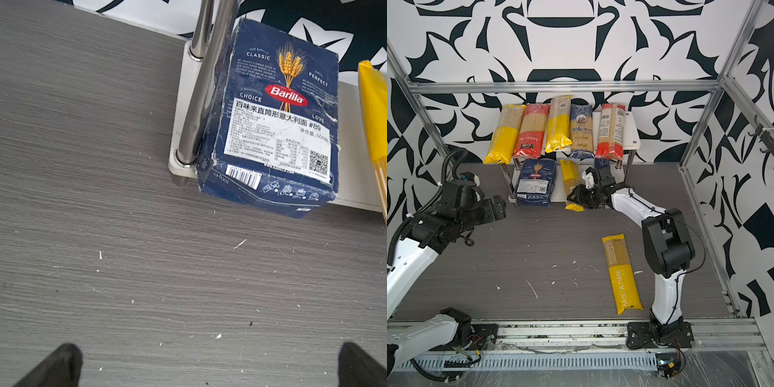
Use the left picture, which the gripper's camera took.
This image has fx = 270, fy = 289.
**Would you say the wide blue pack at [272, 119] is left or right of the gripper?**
Right.

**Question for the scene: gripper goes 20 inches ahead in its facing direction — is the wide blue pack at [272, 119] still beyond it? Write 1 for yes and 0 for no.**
0

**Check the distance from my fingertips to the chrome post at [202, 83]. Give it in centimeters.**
18.4 centimeters.

